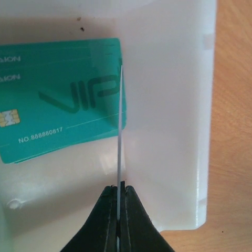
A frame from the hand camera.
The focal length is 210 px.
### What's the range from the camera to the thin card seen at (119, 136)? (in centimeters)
~16.5 cm

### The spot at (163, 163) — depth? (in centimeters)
~13.7 cm

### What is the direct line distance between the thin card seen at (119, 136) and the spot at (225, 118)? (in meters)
~0.151 m

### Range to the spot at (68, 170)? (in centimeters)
~15.7 cm

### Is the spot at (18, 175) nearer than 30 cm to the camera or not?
Yes

